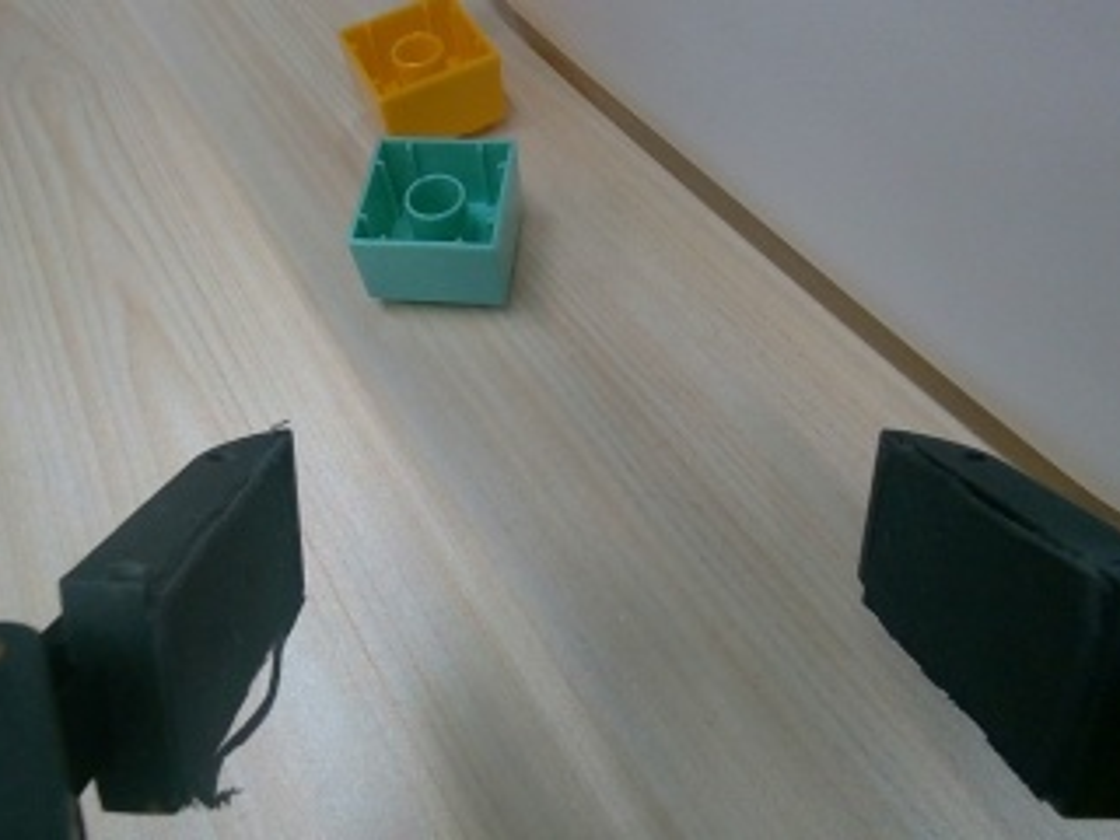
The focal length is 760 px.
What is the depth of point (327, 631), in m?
0.140
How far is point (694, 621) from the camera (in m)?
0.135
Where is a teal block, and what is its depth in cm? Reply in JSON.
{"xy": [435, 232], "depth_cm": 16.1}
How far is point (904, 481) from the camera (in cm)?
8.0
